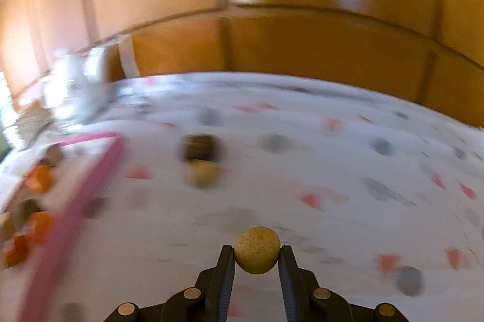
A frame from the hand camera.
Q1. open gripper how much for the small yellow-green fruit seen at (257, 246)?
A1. Close to 0.025m.

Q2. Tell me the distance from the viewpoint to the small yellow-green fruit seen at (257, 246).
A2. Roughly 0.113m.

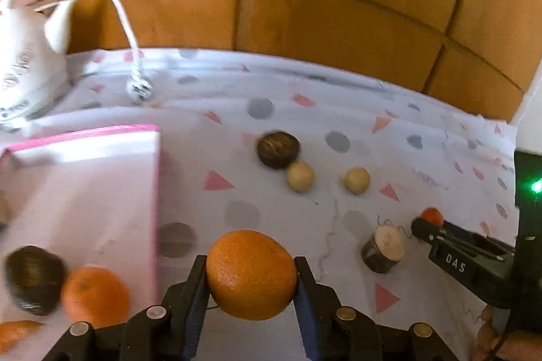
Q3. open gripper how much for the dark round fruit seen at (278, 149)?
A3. Close to 0.042m.

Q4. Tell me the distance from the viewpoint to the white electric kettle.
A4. Roughly 0.242m.

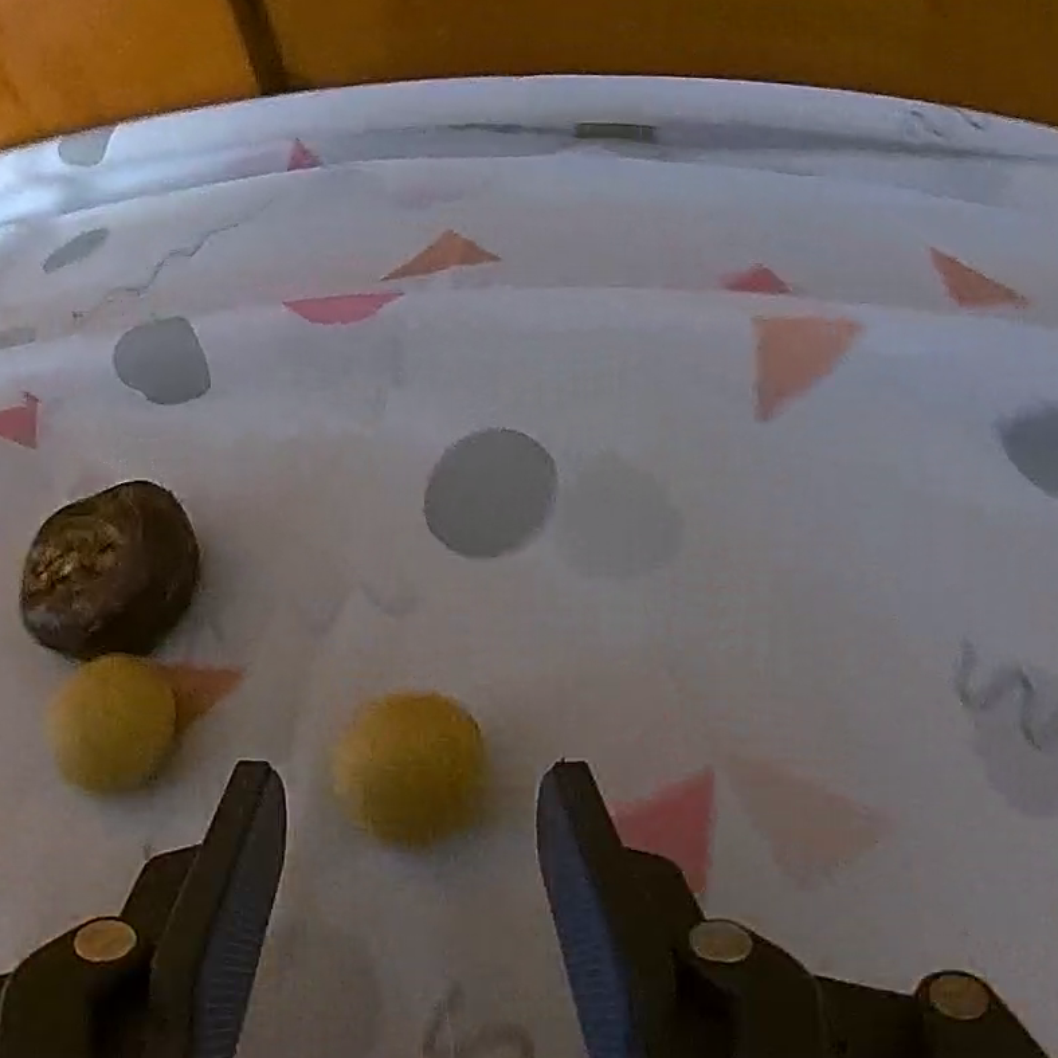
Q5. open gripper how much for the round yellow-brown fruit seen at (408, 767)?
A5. Close to 0.026m.

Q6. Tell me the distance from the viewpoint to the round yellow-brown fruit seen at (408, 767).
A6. Roughly 0.131m.

